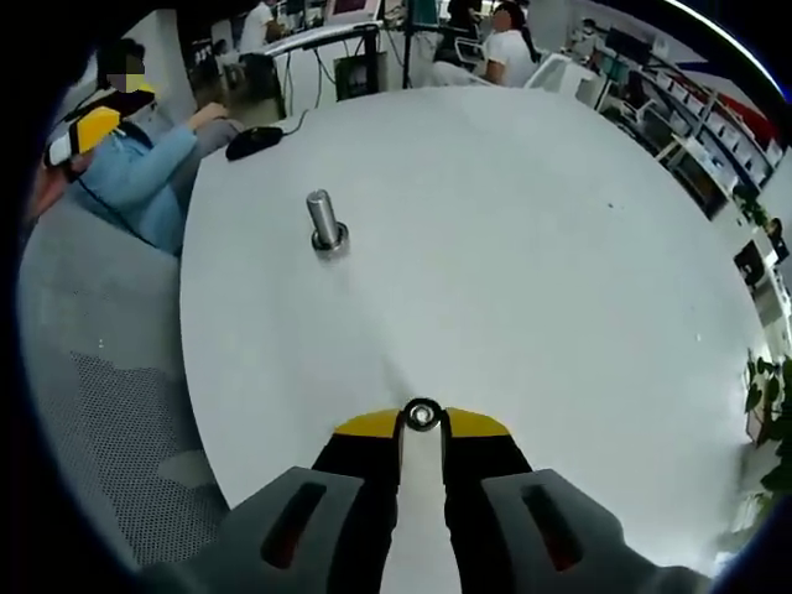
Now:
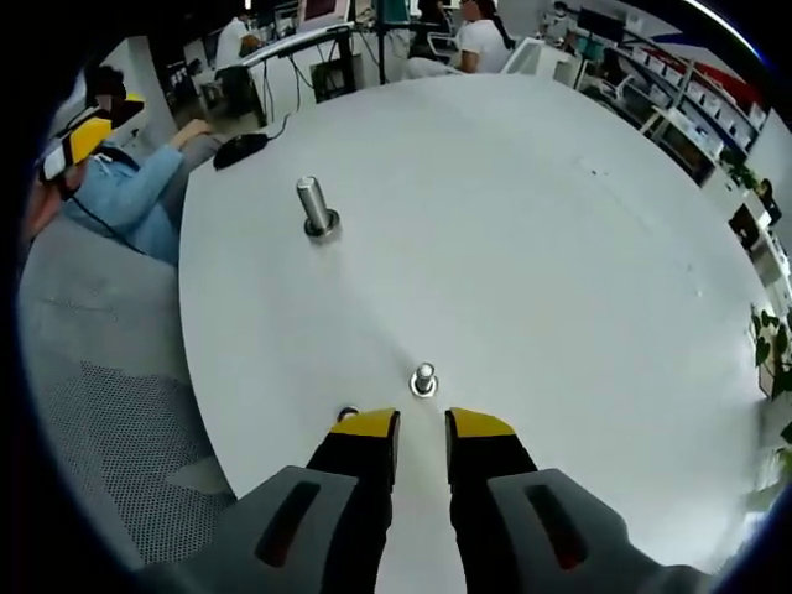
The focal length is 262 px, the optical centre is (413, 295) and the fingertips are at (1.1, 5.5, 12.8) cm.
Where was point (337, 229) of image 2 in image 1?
[345, 244]
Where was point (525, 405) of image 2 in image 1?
[525, 418]
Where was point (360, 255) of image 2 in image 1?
[367, 274]
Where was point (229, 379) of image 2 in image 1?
[226, 384]
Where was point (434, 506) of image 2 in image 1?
[429, 514]
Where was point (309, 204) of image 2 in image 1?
[319, 218]
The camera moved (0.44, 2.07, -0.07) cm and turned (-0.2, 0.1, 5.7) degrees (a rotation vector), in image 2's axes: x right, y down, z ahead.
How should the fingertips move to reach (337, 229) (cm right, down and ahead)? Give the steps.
Same point in image 1: (345, 244)
Lens distortion: too large to triangulate
Estimated depth ~ 23.3 cm
Right of the camera ~ -7.1 cm
Down from the camera ~ -6.2 cm
Offset = (right, down, depth) - fingertips = (-7.1, -6.2, 23.3) - (1.1, 5.5, 12.8) = (-8.2, -11.7, 10.5) cm
Is that point where the fingertips would close? no
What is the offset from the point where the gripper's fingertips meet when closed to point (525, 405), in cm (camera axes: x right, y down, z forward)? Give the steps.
Same point in image 1: (525, 418)
Lens distortion: too large to triangulate
Estimated depth ~ 17.1 cm
Right of the camera ~ 8.4 cm
Down from the camera ~ 8.2 cm
Offset = (right, down, depth) - fingertips = (8.4, 8.2, 17.1) - (1.1, 5.5, 12.8) = (7.3, 2.7, 4.3) cm
Is that point where the fingertips would close? no
